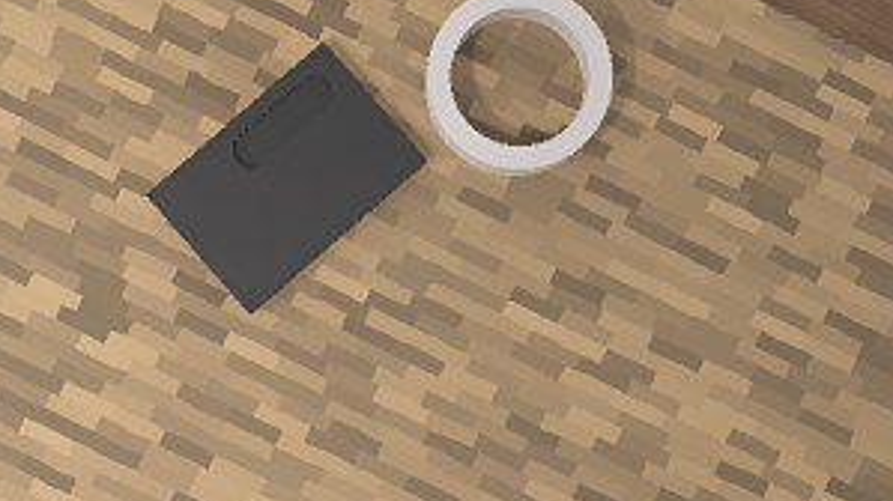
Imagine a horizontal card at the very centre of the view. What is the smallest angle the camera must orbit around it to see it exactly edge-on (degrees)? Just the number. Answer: 83
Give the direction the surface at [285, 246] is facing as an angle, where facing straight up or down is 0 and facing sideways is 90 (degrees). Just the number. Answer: 0
